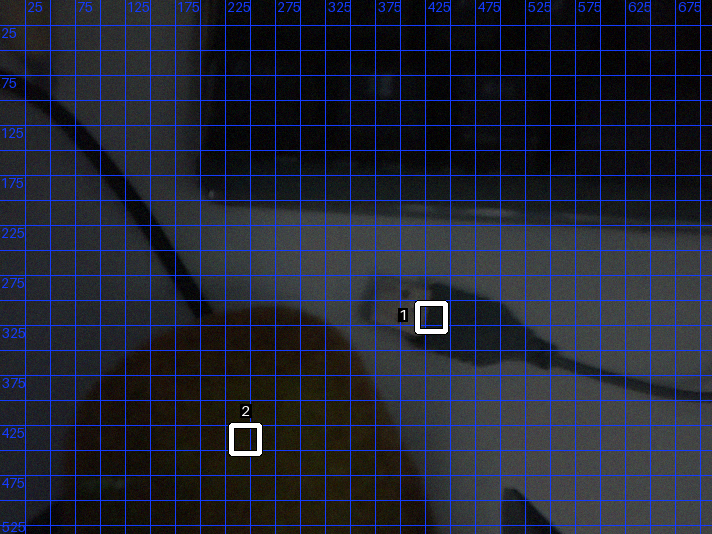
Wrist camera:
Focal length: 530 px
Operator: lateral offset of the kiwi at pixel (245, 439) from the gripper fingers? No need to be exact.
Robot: 6 mm left
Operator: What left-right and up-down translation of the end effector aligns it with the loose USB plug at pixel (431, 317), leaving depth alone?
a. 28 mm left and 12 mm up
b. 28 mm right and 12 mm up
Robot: b.
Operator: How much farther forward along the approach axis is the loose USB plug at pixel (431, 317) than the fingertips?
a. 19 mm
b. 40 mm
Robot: b.
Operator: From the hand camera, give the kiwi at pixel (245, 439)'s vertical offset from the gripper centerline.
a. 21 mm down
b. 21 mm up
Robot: b.
